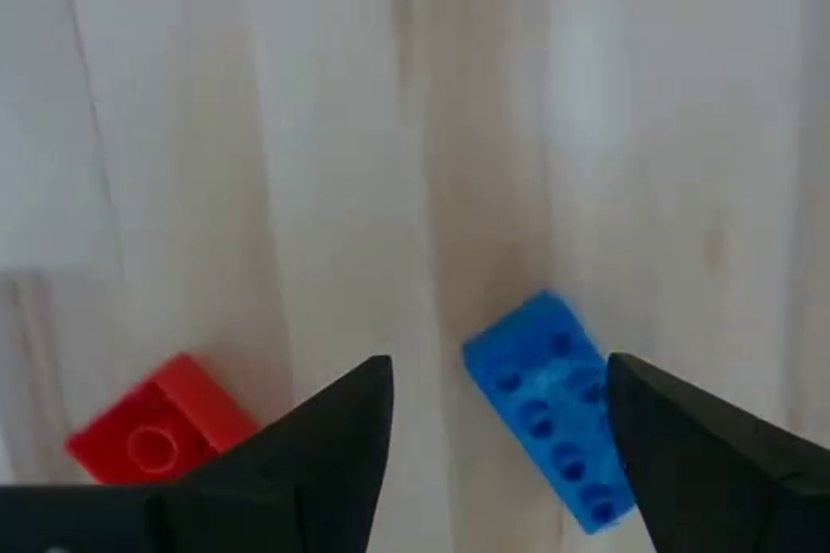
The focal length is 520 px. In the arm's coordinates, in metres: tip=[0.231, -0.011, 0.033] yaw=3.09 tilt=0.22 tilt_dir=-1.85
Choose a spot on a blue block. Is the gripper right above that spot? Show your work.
Blue block: pixel (536, 365)
Where the gripper would land: (485, 334)
Error right in the picture ≈ 0.012 m
Error up in the picture ≈ -0.006 m
Picture right, in the arm's axes = (cos(yaw), sin(yaw)) = (cos(3.09), sin(3.09)) = (-0.999, 0.052)
Picture up, in the arm's axes = (-sin(yaw), cos(yaw)) = (-0.052, -0.999)
Move = error right × picture right + error up × picture up = 0.012 × (-0.999, 0.052) + (-0.006) × (-0.052, -0.999) = (-0.012, 0.007) m
Goal = tip + move = (0.231, -0.011) + (-0.012, 0.007) = (0.219, -0.004) m
Distance to move = √((-0.012)² + 0.007²) = 0.014 m
Lined up (within 0.02 m)? 0.014 < 0.02, so yes
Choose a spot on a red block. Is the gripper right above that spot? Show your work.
Red block: pixel (176, 423)
Where the gripper would land: (485, 334)
Error right in the picture ≈ -0.083 m
Error up in the picture ≈ -0.022 m
Picture right, in the arm's axes = (cos(yaw), sin(yaw)) = (cos(3.09), sin(3.09)) = (-0.999, 0.052)
Picture up, in the arm's axes = (-sin(yaw), cos(yaw)) = (-0.052, -0.999)
Move = error right × picture right + error up × picture up = -0.083 × (-0.999, 0.052) + (-0.022) × (-0.052, -0.999) = (0.084, 0.018) m
Goal = tip + move = (0.231, -0.011) + (0.084, 0.018) = (0.315, 0.007) m
Distance to move = √(0.084² + 0.018²) = 0.086 m
Lined up (within 0.02 m)? 0.086 ≥ 0.02, so no
